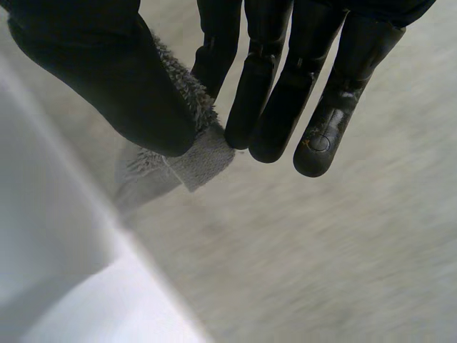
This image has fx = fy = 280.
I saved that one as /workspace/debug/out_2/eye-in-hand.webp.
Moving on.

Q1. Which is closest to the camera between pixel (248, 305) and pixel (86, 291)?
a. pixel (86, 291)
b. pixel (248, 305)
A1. a.

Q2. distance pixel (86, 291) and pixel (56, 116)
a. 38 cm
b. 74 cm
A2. a.

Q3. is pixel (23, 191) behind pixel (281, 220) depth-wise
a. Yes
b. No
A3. b.

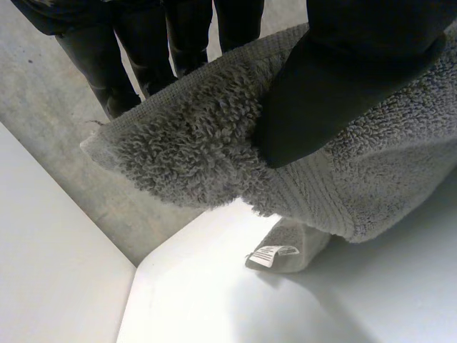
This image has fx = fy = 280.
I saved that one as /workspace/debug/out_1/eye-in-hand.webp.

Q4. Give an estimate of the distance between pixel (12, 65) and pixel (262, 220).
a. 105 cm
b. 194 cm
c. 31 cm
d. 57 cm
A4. d.

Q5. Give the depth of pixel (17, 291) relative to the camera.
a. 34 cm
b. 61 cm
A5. a.

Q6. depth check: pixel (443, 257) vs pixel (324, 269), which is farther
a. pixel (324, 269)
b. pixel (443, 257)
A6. a.

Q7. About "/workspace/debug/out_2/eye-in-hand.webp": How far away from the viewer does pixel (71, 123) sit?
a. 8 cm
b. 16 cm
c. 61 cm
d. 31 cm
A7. c.

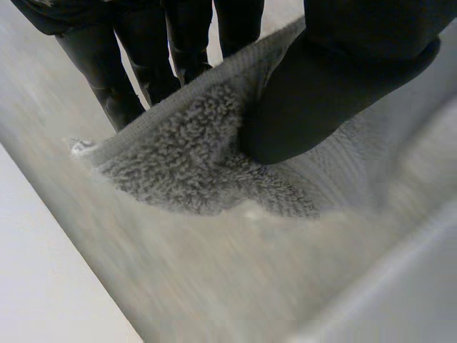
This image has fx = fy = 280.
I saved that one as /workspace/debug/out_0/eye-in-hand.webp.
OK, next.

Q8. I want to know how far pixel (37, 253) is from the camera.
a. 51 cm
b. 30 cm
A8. a.

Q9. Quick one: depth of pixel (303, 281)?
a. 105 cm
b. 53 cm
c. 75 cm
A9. b.

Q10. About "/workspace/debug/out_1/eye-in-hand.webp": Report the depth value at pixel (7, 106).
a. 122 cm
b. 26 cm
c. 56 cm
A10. c.

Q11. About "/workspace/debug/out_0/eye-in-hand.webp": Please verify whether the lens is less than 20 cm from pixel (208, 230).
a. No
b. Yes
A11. a.

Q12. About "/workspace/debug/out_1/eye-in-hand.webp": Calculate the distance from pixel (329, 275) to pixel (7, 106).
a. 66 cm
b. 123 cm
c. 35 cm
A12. a.

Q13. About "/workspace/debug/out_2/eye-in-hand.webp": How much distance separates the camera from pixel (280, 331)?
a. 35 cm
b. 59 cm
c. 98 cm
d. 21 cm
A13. b.

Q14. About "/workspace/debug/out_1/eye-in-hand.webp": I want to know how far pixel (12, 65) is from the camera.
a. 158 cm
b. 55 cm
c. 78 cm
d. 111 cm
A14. b.

